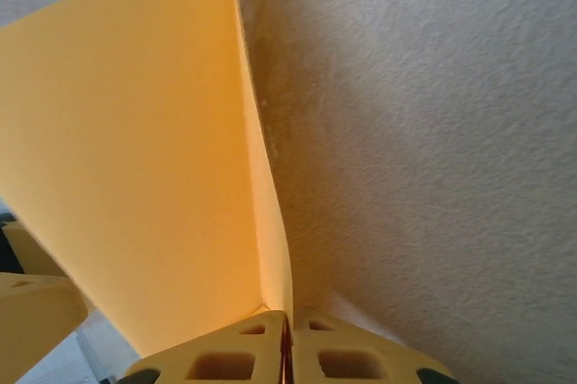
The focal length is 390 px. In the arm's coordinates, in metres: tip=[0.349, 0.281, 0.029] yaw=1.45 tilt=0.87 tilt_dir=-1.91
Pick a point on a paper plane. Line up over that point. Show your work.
Paper plane: at (141, 170)
Where the gripper would land: (336, 299)
Offset right in the image ≈ -0.052 m
Offset up in the image ≈ 0.032 m
Image right, in the arm's axes = (cos(yaw), sin(yaw)) = (cos(1.45), sin(1.45)) = (0.121, 0.993)
Image up, in the arm's axes = (-sin(yaw), cos(yaw)) = (-0.993, 0.121)
Move = offset right · image right + offset up · image up = -0.052 · (0.121, 0.993) + 0.032 · (-0.993, 0.121) = (-0.038, -0.048) m
Target = tip + move = (0.349, 0.281) + (-0.038, -0.048) = (0.311, 0.233) m
Length of the move = √((-0.038)² + (-0.048)²) = 0.061 m
Lined up before moving (within 0.02 m)? 0.061 ≥ 0.02, so no
